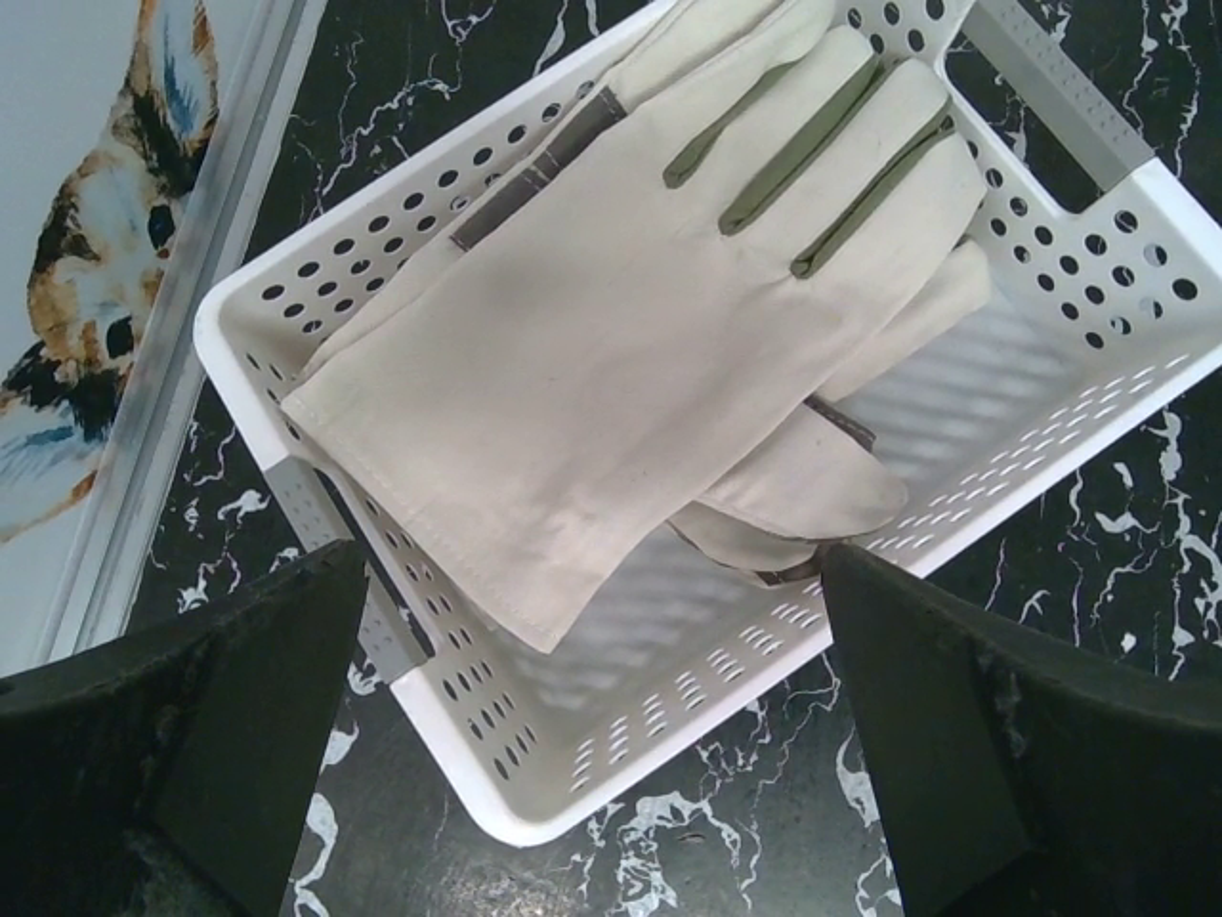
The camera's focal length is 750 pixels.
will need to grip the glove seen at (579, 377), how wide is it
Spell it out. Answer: Four inches
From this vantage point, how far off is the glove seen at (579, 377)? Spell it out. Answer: Eleven inches
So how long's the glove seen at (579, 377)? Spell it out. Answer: Ten inches
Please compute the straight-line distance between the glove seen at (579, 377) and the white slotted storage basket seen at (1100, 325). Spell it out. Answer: Eight inches
